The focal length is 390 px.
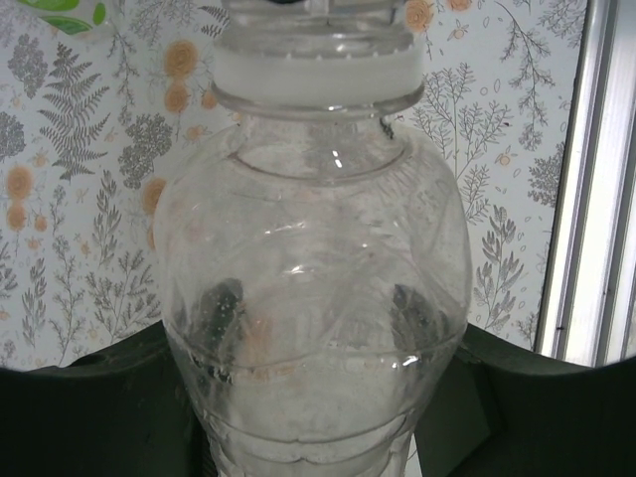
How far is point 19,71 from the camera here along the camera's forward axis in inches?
18.13

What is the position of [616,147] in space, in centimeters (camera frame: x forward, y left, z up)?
(31.1, -24.4, 7.4)

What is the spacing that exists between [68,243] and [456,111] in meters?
0.439

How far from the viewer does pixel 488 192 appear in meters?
0.335

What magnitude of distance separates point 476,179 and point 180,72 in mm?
316

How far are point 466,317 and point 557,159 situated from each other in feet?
0.502

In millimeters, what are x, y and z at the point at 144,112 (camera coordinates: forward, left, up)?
(418, 184, 137)

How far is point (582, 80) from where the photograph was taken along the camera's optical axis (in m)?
0.316

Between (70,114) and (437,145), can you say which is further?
(70,114)

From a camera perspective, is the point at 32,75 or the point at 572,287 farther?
the point at 32,75

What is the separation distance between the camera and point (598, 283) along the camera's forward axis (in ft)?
1.035

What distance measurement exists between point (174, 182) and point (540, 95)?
13.92 inches

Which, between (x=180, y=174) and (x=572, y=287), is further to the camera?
(x=180, y=174)

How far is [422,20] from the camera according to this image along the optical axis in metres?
0.346

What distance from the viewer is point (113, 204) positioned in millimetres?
430

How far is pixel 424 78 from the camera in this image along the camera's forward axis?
346 mm

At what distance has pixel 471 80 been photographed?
33.6 cm
